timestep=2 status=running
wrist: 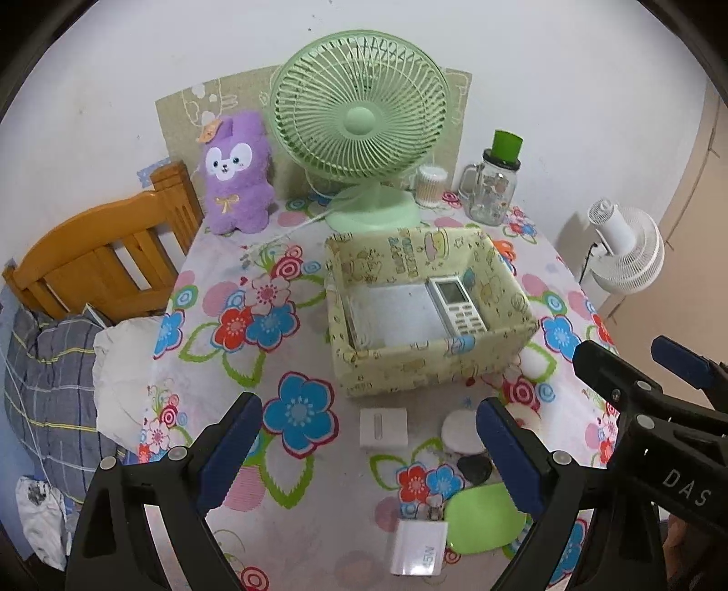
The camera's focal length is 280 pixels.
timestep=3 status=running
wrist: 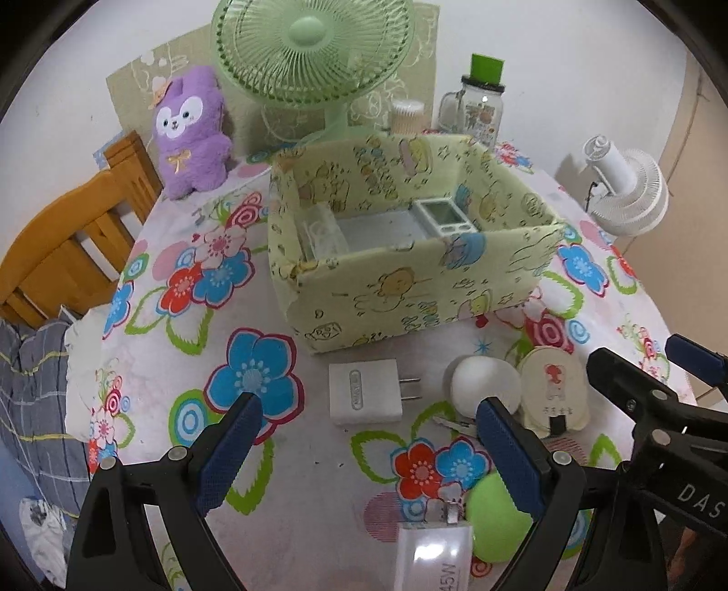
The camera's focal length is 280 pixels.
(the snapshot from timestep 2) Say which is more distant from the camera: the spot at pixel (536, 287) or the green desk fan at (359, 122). The spot at pixel (536, 287).
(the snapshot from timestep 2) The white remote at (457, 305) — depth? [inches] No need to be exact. 13 in.
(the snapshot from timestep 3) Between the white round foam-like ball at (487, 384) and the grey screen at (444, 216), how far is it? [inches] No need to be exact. 7 in.
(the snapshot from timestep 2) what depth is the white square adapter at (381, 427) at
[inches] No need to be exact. 10 in.
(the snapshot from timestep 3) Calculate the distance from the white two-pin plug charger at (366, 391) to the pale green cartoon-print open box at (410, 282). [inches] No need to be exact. 3 in.
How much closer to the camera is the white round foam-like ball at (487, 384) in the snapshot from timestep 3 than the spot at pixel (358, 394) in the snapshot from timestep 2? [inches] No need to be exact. 4 in.
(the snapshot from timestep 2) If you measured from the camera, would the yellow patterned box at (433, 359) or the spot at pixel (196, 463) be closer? The spot at pixel (196, 463).
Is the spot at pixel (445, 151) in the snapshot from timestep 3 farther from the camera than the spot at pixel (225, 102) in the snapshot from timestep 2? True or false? False.
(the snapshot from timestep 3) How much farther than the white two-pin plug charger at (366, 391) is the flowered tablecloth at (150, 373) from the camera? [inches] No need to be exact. 1 in.
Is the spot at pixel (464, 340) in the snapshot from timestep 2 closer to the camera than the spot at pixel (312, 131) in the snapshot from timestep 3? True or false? True.
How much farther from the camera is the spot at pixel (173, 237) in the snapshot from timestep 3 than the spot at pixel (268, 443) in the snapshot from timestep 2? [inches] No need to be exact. 2 in.
